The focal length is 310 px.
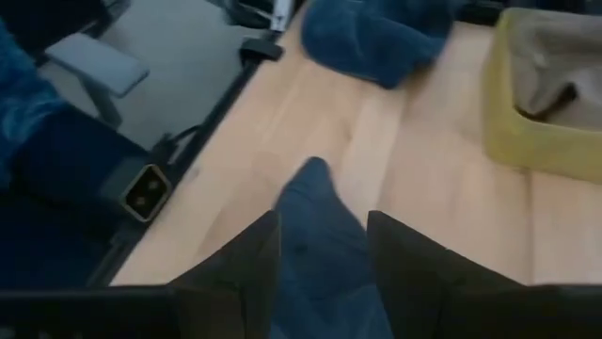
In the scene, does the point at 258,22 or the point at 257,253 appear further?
the point at 258,22

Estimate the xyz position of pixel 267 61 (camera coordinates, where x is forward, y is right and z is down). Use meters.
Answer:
(0.421, -0.045, -0.150)

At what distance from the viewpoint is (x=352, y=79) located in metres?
0.39

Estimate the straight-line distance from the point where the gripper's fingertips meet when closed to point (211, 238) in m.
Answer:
0.20

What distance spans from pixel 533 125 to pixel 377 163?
137 millimetres

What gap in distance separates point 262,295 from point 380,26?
36.9 cm

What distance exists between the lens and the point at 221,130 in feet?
1.16

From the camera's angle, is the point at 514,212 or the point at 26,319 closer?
the point at 26,319

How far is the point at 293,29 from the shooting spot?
18.10 inches

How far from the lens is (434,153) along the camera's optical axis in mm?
323

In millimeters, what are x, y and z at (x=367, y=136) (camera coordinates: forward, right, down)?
(339, 74, -39)

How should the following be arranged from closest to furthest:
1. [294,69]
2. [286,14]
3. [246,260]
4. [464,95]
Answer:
[246,260], [464,95], [294,69], [286,14]

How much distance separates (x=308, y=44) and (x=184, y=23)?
169.5cm

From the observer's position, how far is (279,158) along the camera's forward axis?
0.33 meters

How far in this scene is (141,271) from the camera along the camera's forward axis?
0.870 feet

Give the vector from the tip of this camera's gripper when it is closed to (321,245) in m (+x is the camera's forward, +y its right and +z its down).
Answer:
(0.140, 0.006, 0.042)

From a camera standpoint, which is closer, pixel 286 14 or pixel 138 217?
pixel 138 217

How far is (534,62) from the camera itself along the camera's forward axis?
0.937 ft

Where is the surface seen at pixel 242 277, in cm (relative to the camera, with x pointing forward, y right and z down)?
(6.1, -1.2, 2.1)

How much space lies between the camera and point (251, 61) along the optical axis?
1.387ft

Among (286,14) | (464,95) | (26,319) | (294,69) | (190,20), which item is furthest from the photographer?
(190,20)

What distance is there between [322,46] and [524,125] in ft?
0.82

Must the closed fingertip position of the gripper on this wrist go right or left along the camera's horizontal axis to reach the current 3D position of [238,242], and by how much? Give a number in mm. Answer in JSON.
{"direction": "left", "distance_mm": 26}

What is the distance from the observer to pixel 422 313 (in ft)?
0.23

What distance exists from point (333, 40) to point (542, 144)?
0.26 meters

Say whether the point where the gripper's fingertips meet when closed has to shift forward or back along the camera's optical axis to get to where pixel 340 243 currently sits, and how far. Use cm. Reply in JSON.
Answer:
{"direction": "forward", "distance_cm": 14.2}

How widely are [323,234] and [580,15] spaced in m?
0.33
